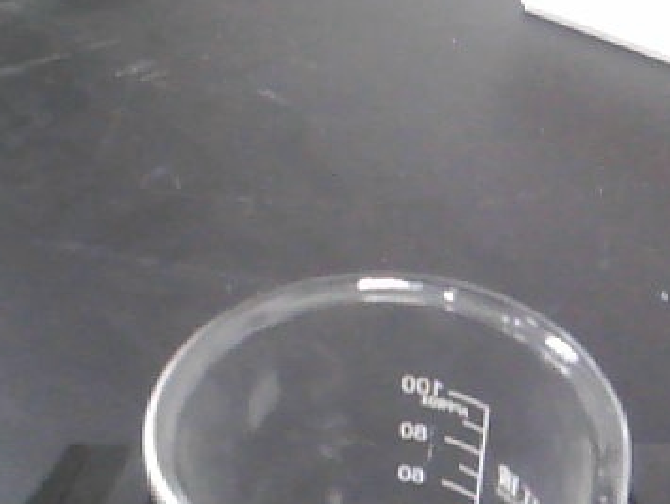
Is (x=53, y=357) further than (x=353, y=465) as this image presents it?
Yes

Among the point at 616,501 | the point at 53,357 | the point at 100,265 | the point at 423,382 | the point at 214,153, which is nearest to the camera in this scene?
the point at 616,501

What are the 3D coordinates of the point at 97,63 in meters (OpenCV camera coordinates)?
(-0.096, -0.077, 0.388)

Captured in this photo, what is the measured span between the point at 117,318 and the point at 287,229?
0.199 ft

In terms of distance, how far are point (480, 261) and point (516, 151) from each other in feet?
0.229

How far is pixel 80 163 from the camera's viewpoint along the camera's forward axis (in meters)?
0.320

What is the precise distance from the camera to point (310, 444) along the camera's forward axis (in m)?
0.138

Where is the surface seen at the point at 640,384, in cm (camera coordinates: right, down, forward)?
(7.6, 3.3, 22.9)

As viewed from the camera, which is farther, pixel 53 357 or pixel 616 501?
pixel 53 357

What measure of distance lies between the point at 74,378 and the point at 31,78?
18.3 cm

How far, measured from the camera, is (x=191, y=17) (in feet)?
1.409

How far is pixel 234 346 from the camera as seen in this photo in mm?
125

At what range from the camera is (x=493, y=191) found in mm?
305

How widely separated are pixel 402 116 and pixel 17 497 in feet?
0.662

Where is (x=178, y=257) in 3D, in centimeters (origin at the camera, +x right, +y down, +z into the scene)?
(-4.5, 0.2, 27.4)

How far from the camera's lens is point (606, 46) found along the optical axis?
40.0 centimetres

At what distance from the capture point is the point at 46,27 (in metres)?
0.418

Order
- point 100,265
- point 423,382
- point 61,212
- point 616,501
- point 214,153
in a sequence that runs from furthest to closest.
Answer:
point 214,153
point 61,212
point 100,265
point 423,382
point 616,501

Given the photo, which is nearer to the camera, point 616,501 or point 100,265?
point 616,501

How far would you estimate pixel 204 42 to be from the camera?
16.03 inches

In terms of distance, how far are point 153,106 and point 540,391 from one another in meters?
0.263

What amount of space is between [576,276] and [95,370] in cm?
13.4

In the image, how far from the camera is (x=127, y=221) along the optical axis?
0.290 metres
